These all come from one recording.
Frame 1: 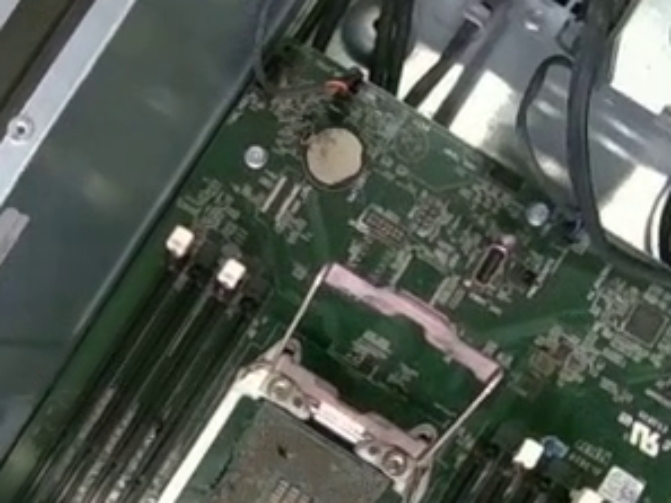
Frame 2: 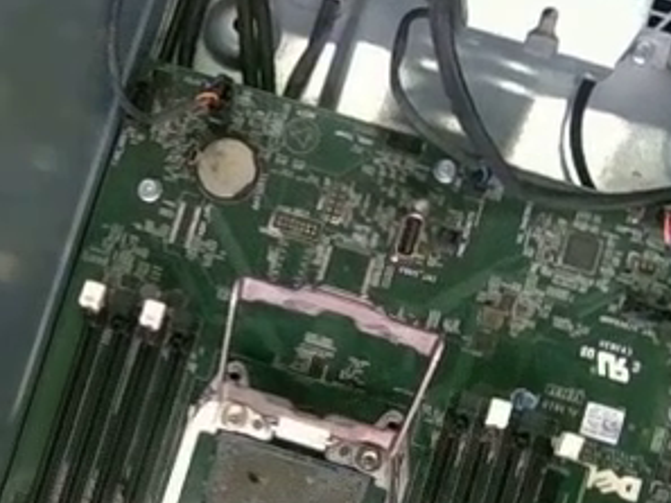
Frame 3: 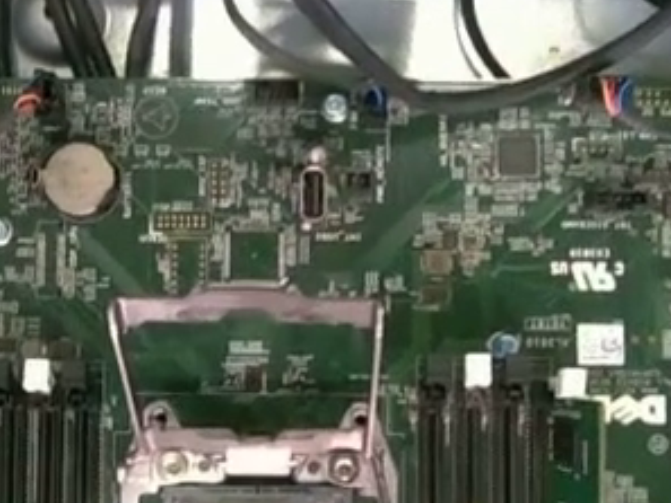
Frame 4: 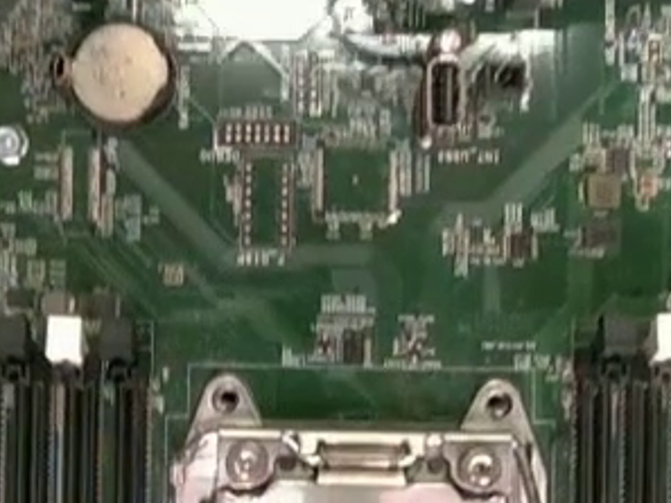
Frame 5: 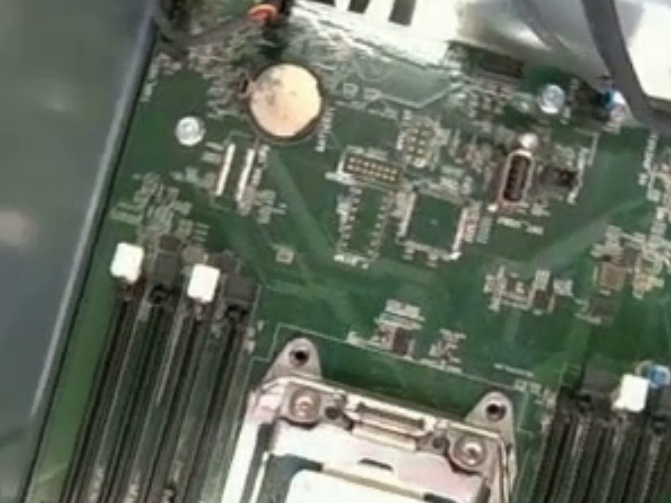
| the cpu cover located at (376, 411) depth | 240 mm |
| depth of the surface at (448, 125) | 253 mm |
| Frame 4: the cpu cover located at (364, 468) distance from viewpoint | 177 mm |
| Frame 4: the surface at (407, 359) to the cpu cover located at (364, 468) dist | 24 mm |
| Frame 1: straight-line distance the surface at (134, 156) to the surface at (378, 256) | 97 mm |
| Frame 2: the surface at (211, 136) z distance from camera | 307 mm |
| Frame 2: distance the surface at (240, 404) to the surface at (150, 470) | 39 mm |
